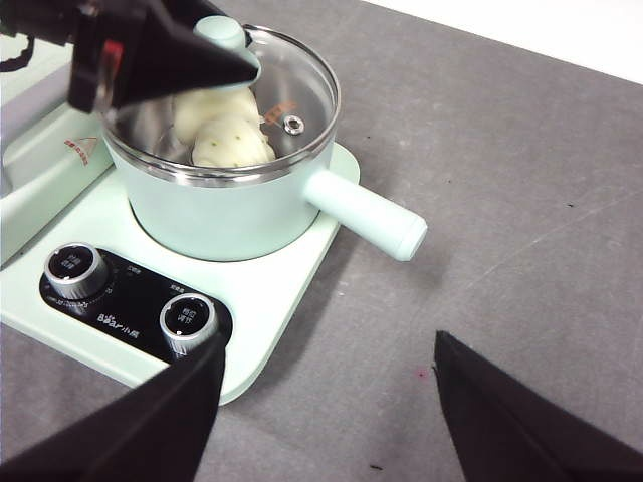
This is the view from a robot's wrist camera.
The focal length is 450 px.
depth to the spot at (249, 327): 29.9cm
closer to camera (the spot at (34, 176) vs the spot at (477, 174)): the spot at (34, 176)
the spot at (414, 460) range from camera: 31.4cm
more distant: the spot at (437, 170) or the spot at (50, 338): the spot at (437, 170)
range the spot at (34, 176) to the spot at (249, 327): 18.0cm
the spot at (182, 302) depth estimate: 28.5cm
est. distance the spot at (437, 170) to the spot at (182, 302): 31.6cm
